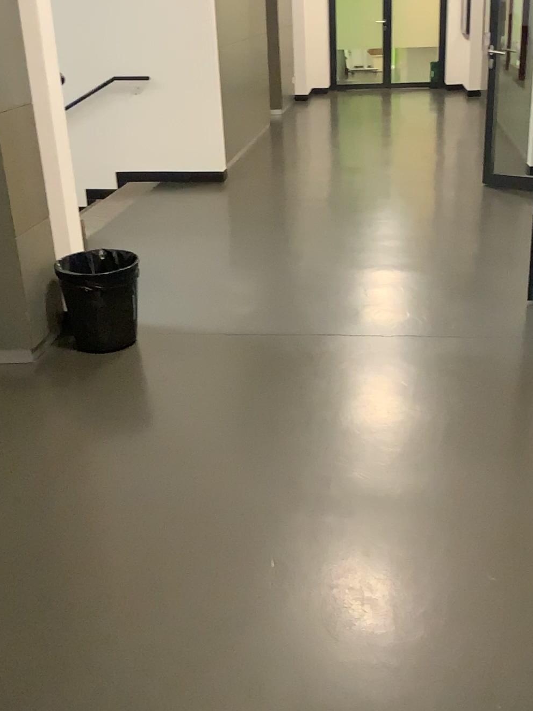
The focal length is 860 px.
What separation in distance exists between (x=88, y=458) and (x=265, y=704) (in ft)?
4.35

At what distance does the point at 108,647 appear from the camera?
2.18m

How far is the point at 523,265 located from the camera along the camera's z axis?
4788 mm

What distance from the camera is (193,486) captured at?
2.86m

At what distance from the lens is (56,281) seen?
3.82 meters

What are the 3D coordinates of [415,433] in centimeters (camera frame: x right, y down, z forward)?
(54, 28, 310)

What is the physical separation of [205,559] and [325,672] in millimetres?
566

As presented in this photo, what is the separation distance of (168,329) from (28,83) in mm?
1278

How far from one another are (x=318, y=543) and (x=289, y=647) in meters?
0.44

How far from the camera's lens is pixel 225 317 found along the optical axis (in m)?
4.30

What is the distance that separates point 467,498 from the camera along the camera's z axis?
106 inches

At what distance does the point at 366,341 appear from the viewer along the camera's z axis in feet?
12.9

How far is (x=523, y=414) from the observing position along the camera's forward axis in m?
3.19

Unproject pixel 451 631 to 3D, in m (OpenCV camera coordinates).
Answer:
(0.46, 0.69, 2.15)

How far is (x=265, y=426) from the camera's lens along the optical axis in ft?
10.6

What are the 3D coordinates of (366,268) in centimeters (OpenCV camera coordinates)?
(58, -50, 490)
